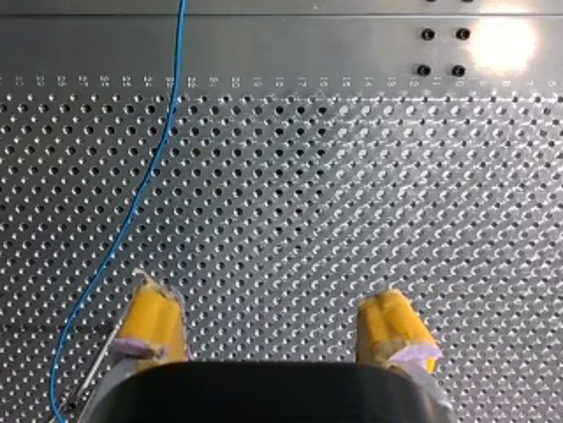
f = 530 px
> Give the depth of the surface at [238, 164] relative to the camera.
A: 289 millimetres
B: 509 millimetres
B
> what is distance of the surface at [64, 217] to the camera
A: 531 millimetres
B: 250 millimetres
A
> Where along the depth axis is the surface at [546, 249], counting from the camera?
A: 535 millimetres
B: 316 millimetres
A
> Say the depth of the surface at [440, 155].
A: 250 millimetres
B: 503 millimetres
B
> Along the viewing direction, how far away is the surface at [23, 39]?
A: 473 millimetres
B: 119 millimetres
C: 299 millimetres
D: 189 millimetres
A
